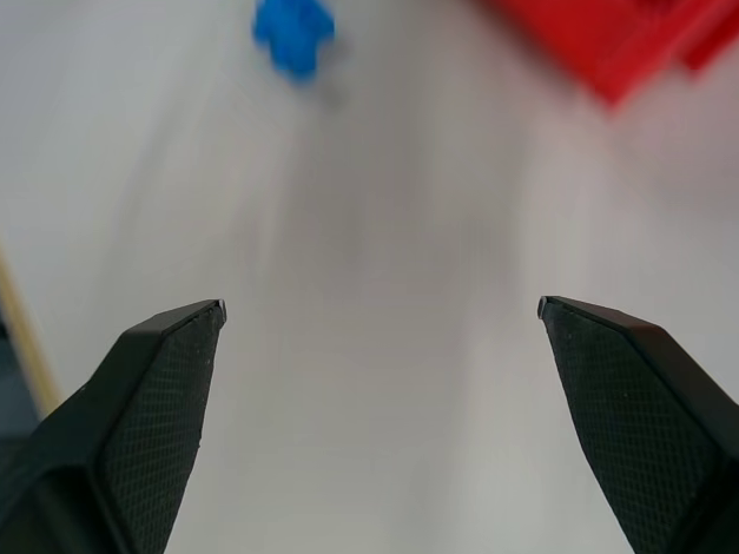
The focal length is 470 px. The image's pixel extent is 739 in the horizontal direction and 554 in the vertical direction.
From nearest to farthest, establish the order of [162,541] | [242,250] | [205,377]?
[162,541]
[205,377]
[242,250]

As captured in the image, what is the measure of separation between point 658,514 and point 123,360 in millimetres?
80

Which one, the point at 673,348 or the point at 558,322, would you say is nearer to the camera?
the point at 673,348

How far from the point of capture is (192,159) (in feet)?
0.631

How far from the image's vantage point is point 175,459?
74 millimetres

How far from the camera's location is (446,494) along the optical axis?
0.466 feet

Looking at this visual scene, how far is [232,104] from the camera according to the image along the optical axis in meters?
0.201

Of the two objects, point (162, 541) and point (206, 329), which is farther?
point (206, 329)

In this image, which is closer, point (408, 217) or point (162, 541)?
point (162, 541)

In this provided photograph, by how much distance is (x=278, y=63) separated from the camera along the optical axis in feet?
0.631

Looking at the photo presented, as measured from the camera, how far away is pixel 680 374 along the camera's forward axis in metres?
0.067

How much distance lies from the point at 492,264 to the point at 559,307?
7.7 centimetres

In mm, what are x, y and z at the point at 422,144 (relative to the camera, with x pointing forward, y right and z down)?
(194, 22, -55)

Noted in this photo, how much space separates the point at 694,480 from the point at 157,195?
190 mm

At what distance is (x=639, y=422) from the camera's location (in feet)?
0.230

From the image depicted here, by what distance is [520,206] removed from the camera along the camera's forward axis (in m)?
0.184

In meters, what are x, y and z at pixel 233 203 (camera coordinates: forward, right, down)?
(0.186, -0.054, -0.030)

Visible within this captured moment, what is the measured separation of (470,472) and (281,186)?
4.95 inches

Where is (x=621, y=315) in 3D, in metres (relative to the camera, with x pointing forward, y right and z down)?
(0.085, 0.046, 0.007)

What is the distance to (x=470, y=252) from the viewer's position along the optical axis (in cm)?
17.6

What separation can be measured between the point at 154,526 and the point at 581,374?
2.99 inches

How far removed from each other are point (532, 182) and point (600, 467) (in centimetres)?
13.2

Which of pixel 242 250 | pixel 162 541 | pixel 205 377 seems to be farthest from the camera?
pixel 242 250
